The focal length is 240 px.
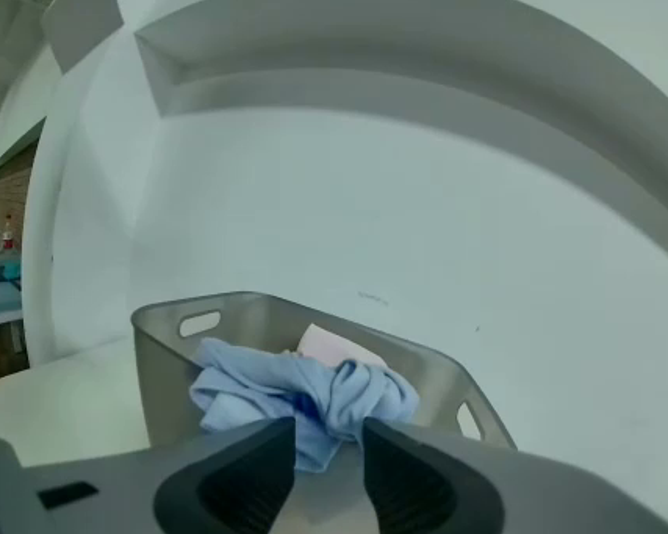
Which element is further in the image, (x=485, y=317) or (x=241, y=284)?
(x=241, y=284)

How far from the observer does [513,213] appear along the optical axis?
1.030 ft

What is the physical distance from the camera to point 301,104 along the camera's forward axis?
0.384 m

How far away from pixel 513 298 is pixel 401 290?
0.179m

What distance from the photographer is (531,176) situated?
12.09 inches

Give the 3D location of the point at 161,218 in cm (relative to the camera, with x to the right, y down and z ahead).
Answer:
(-36.8, -11.6, 44.8)

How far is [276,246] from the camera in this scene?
1.278 feet

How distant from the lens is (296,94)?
0.386 m

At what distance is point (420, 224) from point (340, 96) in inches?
10.04

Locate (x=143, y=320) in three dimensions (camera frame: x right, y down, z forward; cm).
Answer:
(-18.5, 4.5, 18.7)

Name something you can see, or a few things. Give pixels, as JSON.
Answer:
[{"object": "blue garment", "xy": [301, 389]}, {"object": "basket", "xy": [183, 332]}]

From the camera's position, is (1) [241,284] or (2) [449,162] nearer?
(2) [449,162]

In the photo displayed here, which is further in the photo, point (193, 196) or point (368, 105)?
point (193, 196)

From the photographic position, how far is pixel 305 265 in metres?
0.379

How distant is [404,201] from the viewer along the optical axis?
34.9cm

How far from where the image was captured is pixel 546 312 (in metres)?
0.298

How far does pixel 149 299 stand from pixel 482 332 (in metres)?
0.665

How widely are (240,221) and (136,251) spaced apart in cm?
30.3
